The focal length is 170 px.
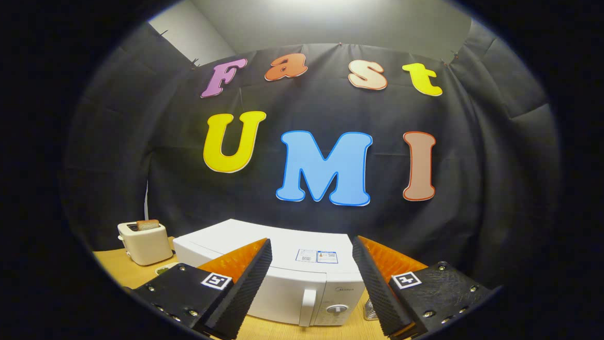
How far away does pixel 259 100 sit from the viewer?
0.677 metres

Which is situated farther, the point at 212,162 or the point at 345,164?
the point at 212,162

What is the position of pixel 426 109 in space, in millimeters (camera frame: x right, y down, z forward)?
(506, -290, 517)

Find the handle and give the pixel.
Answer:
[307, 307]

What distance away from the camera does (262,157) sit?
2.069 ft

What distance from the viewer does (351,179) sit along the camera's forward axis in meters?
0.551

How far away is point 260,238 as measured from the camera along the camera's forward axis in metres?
0.390

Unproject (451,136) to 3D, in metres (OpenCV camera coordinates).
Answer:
(0.599, -0.161, 0.476)

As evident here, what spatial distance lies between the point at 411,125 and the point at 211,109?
2.959 ft

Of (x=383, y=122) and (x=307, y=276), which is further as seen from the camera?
(x=383, y=122)

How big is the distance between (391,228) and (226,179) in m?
0.662

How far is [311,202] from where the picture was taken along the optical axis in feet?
1.875

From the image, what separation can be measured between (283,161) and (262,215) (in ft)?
0.802

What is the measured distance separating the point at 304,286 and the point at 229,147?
63.1 centimetres

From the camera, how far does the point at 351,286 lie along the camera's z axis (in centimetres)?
20.7

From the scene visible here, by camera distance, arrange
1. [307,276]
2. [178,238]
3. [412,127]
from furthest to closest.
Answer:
[412,127] → [178,238] → [307,276]

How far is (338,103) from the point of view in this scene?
1.977 feet

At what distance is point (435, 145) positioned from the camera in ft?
1.614
